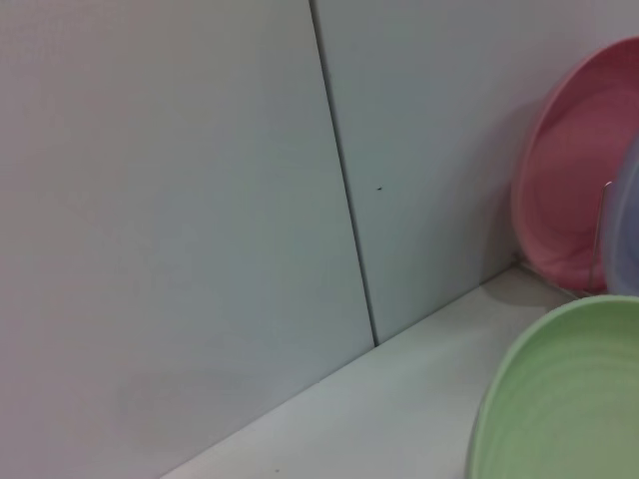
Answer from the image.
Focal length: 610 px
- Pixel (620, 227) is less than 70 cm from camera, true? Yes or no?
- yes
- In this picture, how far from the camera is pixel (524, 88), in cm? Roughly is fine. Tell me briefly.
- 48 cm.
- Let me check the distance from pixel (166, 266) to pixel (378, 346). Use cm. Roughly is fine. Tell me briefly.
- Looks like 20 cm.
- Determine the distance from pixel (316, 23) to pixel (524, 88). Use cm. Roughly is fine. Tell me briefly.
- Straight line: 20 cm.
